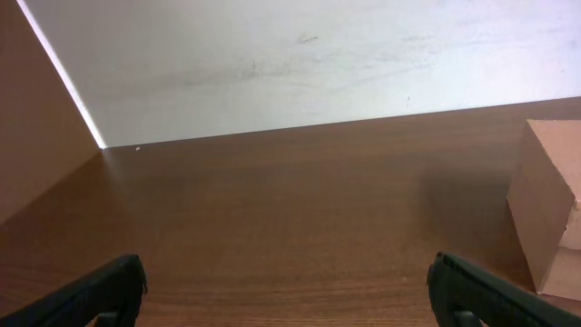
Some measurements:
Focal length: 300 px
Q1. The box at <546, 183> sits on which side of the fingers, left or right?
A1. right

Q2. How far away from the viewer does the box at <546, 183> sit? [cm]
A2. 24.6 centimetres

